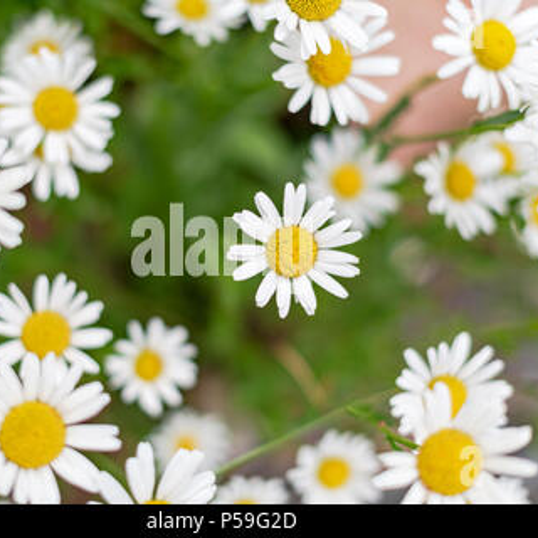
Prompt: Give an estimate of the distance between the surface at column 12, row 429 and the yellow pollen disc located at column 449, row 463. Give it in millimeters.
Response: roughly 66 millimeters

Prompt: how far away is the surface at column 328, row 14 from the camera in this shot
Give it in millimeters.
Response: roughly 180 millimeters

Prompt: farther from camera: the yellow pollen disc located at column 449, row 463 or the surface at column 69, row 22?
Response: the surface at column 69, row 22

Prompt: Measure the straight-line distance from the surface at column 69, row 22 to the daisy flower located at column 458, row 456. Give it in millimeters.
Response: roughly 108 millimeters

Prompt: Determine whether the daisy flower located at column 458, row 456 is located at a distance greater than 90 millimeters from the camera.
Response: yes

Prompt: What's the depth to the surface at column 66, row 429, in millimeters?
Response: roughly 180 millimeters

